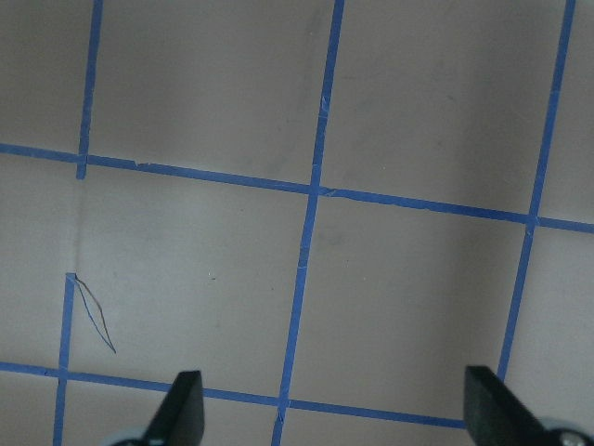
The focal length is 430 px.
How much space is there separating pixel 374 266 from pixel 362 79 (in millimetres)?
199

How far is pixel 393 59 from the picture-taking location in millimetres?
450

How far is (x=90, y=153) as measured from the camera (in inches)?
17.94

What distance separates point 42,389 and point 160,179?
27.2 cm

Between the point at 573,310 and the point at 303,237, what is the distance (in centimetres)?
31.2

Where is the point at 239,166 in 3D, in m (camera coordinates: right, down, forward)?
(-0.063, -0.060, 0.459)

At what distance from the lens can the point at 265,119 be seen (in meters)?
0.454

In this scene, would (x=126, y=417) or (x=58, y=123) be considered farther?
(x=126, y=417)

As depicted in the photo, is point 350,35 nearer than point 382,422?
Yes

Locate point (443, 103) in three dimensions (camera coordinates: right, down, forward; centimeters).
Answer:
(15.2, -12.6, 45.5)

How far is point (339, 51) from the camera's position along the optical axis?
1.471 feet

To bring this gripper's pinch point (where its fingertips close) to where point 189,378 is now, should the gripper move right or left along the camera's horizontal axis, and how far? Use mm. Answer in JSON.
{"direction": "left", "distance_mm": 47}

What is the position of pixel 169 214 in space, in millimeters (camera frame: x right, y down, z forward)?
(-139, -10, 463)

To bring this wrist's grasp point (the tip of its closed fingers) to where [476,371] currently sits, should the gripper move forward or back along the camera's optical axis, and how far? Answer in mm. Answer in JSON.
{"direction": "back", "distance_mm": 21}

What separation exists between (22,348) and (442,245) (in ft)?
1.563

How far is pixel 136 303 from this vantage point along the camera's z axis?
1.551 ft

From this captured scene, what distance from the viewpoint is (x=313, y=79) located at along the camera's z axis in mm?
451

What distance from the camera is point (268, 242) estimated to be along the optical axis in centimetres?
46.8

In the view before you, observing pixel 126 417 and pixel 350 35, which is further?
pixel 126 417

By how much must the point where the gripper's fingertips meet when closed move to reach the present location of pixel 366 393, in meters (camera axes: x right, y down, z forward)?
(0.064, 0.135, 0.327)

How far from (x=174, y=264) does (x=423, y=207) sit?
276 millimetres

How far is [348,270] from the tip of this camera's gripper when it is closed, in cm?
31.5

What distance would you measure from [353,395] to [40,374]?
351 millimetres

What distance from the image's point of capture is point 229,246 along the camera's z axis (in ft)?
1.535

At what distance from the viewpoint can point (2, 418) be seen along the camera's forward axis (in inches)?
19.06
